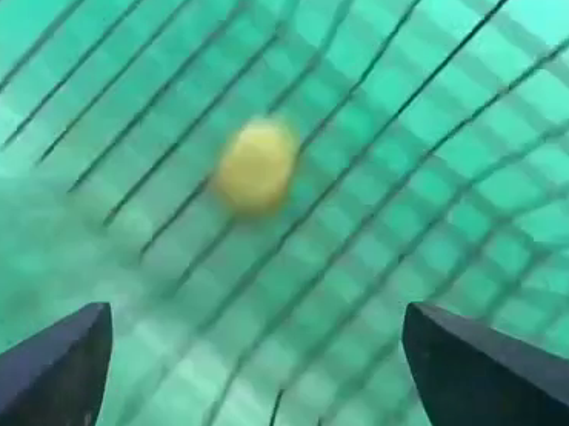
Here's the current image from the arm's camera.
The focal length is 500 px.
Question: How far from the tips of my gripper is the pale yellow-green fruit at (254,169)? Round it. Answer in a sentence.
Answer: The pale yellow-green fruit at (254,169) lies roughly 0.17 m from the fingertips.

